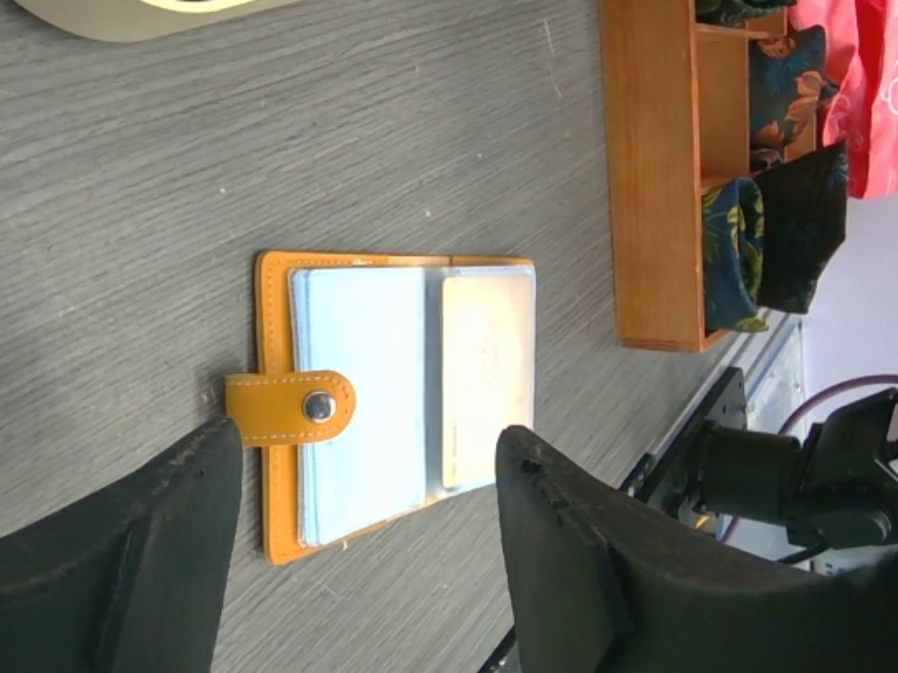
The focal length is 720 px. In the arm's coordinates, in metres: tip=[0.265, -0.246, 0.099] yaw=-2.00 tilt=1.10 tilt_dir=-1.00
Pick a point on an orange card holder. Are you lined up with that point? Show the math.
Orange card holder: at (291, 405)
Spot straight below the gripper: (155, 401)
Offset right in the picture ≈ 0.029 m
Offset up in the picture ≈ -0.002 m
Picture right, in the arm's axes = (cos(yaw), sin(yaw)) = (cos(-2.00), sin(-2.00)) = (-0.416, -0.909)
Picture up, in the arm's axes = (-sin(yaw), cos(yaw)) = (0.909, -0.416)
Move = offset right · picture right + offset up · picture up = 0.029 · (-0.416, -0.909) + (-0.002) · (0.909, -0.416) = (-0.014, -0.026) m
Target = tip + move = (0.265, -0.246) + (-0.014, -0.026) = (0.251, -0.272) m
Length of the move = √((-0.014)² + (-0.026)²) = 0.030 m
Lined up (within 0.02 m)? 0.030 ≥ 0.02, so no
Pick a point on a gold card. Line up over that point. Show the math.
Gold card: at (487, 291)
Spot straight below the gripper: (155, 401)
Offset right in the picture ≈ 0.140 m
Offset up in the picture ≈ 0.036 m
Picture right, in the arm's axes = (cos(yaw), sin(yaw)) = (cos(-2.00), sin(-2.00)) = (-0.416, -0.909)
Picture up, in the arm's axes = (-sin(yaw), cos(yaw)) = (0.909, -0.416)
Move = offset right · picture right + offset up · picture up = 0.140 · (-0.416, -0.909) + 0.036 · (0.909, -0.416) = (-0.026, -0.142) m
Target = tip + move = (0.265, -0.246) + (-0.026, -0.142) = (0.239, -0.388) m
Length of the move = √((-0.026)² + (-0.142)²) = 0.144 m
Lined up before the move (within 0.02 m)? 0.144 ≥ 0.02, so no
